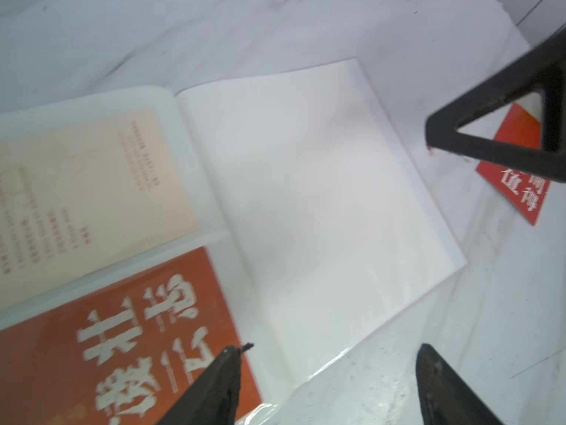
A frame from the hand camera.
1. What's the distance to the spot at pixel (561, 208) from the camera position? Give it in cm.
~26.0 cm
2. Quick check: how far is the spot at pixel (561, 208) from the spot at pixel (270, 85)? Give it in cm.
~36.7 cm
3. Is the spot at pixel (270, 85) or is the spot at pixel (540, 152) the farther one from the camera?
The spot at pixel (270, 85)
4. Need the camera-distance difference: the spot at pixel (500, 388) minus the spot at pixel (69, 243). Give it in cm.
~3.2 cm
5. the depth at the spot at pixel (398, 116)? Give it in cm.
~25.2 cm
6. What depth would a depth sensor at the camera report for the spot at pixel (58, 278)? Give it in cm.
~15.9 cm
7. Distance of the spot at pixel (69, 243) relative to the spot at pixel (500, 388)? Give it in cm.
~34.3 cm
